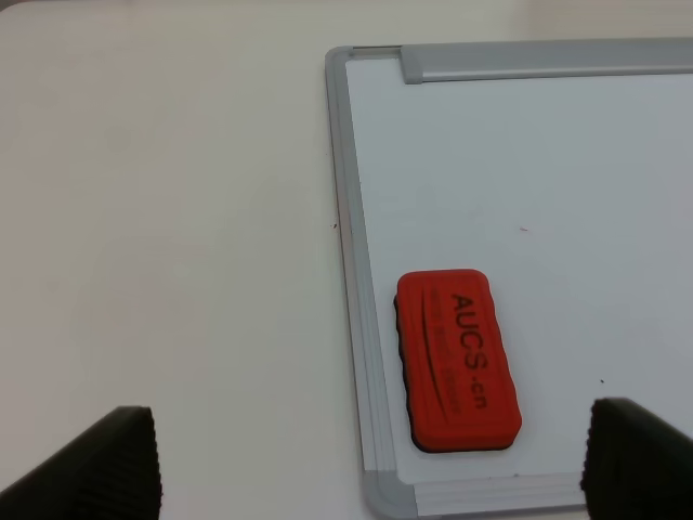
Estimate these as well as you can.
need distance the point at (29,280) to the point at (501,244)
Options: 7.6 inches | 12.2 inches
12.2 inches
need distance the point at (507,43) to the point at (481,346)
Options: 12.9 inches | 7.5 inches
12.9 inches
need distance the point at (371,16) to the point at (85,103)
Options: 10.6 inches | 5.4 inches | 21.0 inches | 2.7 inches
10.6 inches
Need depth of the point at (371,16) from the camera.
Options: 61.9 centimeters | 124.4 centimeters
61.9 centimeters
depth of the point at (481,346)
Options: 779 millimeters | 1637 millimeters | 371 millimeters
371 millimeters
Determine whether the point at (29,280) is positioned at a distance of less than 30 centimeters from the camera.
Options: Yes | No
No
